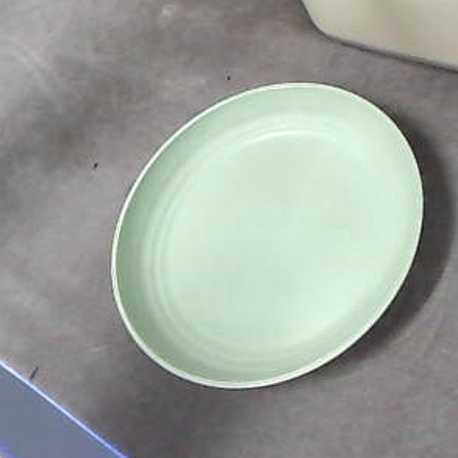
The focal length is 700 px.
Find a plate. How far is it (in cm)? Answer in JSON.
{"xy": [271, 224], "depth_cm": 43.1}
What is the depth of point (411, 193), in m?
0.383
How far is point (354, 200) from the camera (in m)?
0.408
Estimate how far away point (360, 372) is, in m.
0.372
